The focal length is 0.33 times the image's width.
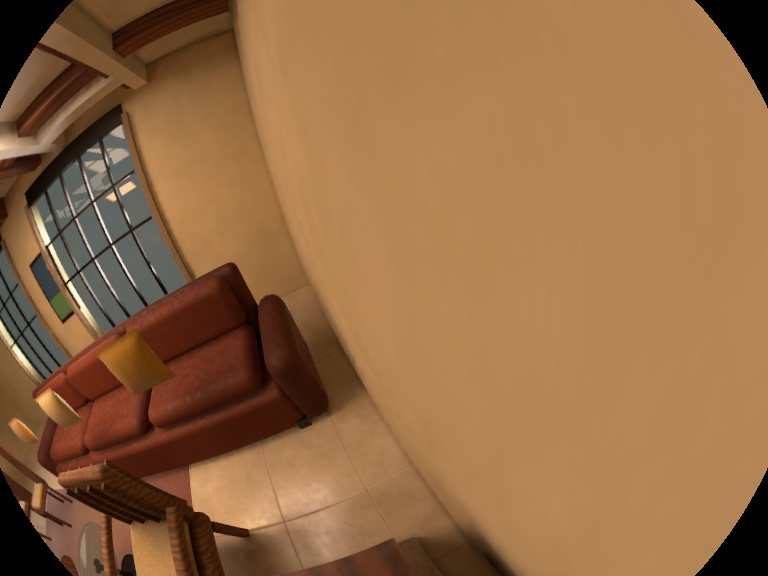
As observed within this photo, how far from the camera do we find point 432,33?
85 millimetres

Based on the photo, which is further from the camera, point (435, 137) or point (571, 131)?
point (435, 137)

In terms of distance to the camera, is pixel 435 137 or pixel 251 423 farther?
pixel 251 423

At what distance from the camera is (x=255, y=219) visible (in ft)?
8.201

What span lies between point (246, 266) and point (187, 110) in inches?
75.55

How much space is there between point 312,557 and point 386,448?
89.9 centimetres

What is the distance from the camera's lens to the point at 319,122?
0.986 ft

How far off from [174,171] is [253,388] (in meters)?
2.290

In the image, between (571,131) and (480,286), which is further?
(480,286)

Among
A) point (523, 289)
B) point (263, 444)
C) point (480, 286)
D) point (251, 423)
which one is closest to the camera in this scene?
point (523, 289)

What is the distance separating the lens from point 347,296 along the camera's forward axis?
0.684m

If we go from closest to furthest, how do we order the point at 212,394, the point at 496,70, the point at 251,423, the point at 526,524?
the point at 496,70
the point at 526,524
the point at 212,394
the point at 251,423

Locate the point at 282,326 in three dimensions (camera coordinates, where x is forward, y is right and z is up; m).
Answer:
(1.524, -0.645, -0.244)

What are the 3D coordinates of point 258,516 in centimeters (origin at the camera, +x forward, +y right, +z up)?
(105.3, -82.5, -150.1)

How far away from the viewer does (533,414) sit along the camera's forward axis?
149 millimetres

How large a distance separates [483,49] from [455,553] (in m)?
1.723

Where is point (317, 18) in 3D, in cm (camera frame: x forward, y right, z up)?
(15.9, -7.2, 29.4)

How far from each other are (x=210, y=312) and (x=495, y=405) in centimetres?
186.9

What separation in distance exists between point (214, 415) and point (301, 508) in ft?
2.701

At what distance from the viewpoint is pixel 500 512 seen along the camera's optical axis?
285mm

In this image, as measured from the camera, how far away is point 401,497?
1145 mm

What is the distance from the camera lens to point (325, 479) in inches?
50.78

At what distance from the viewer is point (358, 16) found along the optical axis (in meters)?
0.116
